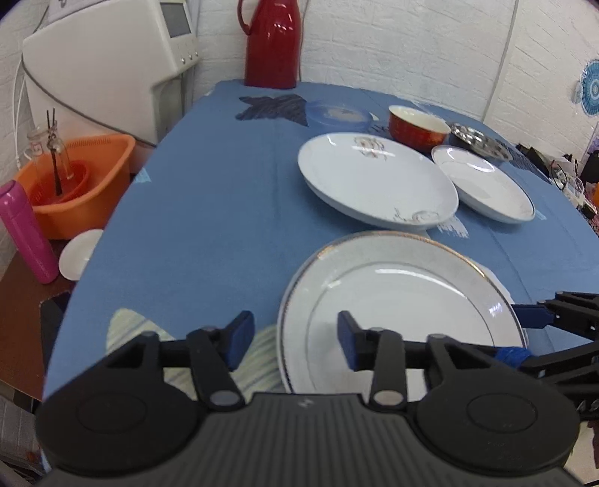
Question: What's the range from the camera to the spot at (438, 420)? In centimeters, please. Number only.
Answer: 4.9

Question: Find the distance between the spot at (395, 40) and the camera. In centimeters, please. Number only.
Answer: 62.1

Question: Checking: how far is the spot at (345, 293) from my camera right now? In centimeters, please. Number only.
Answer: 18.9

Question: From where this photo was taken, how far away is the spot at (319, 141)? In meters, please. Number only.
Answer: 0.322

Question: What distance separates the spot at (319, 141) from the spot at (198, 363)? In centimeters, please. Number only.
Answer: 30.1

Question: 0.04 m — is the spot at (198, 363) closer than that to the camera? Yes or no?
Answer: no

